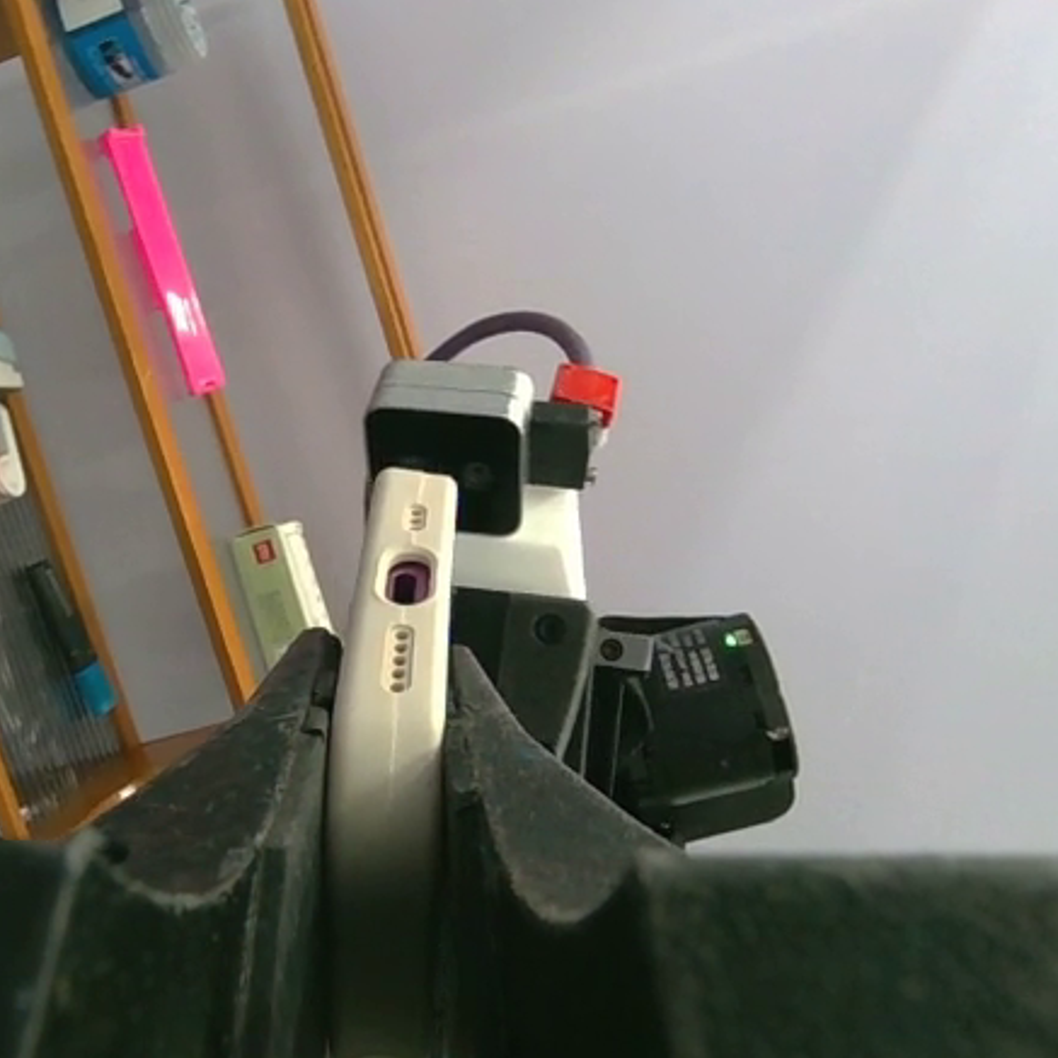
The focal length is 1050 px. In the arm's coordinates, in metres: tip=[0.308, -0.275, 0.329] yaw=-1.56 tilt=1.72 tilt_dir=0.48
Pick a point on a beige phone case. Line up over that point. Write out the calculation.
Beige phone case: pixel (391, 751)
Spot straight below the gripper: left of the picture
Offset right in the picture ≈ -0.011 m (measured in the arm's xy plane; from this camera angle, the point appears right of the landing spot)
Offset up in the picture ≈ -0.041 m
Picture right, in the arm's axes = (cos(yaw), sin(yaw)) = (cos(-1.56), sin(-1.56)) = (0.011, -1.000)
Picture up, in the arm's axes = (-sin(yaw), cos(yaw)) = (1.000, 0.011)
Move = offset right × picture right + offset up × picture up = -0.011 × (0.011, -1.000) + (-0.041) × (1.000, 0.011) = (-0.041, 0.011) m
New position = tip + move = (0.308, -0.275) + (-0.041, 0.011) = (0.267, -0.264) m
Distance to move = √((-0.041)² + 0.011²) = 0.042 m
Lined up already (within 0.02 m)? 0.042 ≥ 0.02, so no
